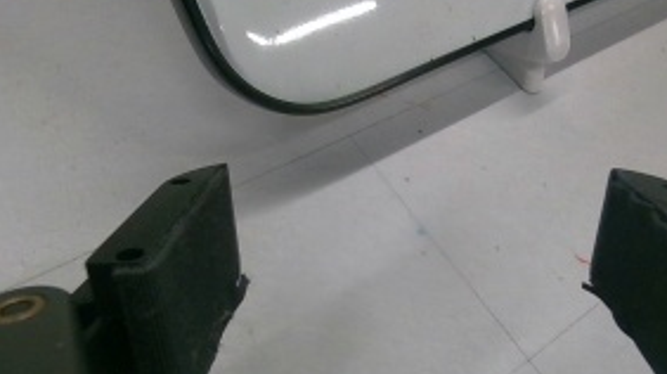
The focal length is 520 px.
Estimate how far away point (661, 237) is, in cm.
8.5
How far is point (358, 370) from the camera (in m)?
0.14
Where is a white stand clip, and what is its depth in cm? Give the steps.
Location: (533, 50)
Endpoints: (509, 73), (567, 15)
Apparent size = √((567 - 509)² + (73 - 15)²) = 82 px
True size ≈ 2.9 cm
Distance from the camera = focal length × true size / apparent size = 520 × 2.9 / 82 = 18.4 cm
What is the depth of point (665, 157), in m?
0.20
